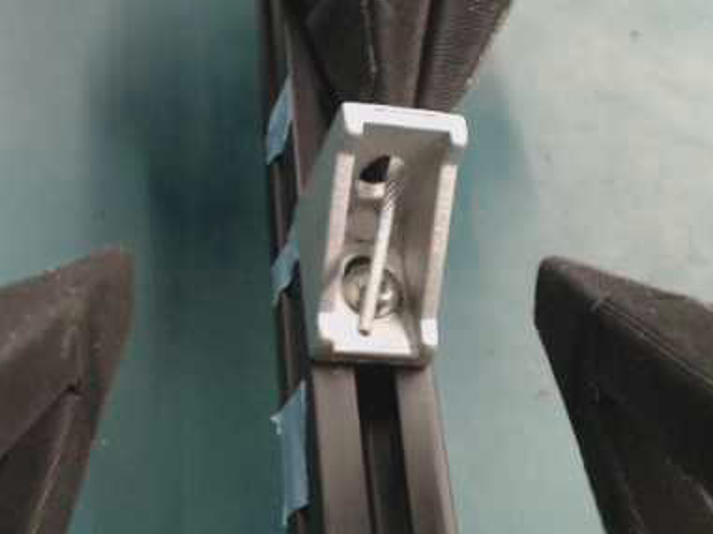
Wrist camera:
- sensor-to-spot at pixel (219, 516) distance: 19.7cm.
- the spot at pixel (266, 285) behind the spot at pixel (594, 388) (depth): 8.2cm.
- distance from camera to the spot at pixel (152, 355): 21.0cm.
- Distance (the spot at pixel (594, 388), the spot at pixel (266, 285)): 9.4cm.
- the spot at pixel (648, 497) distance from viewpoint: 13.5cm.
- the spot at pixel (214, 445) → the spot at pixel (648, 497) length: 9.0cm.
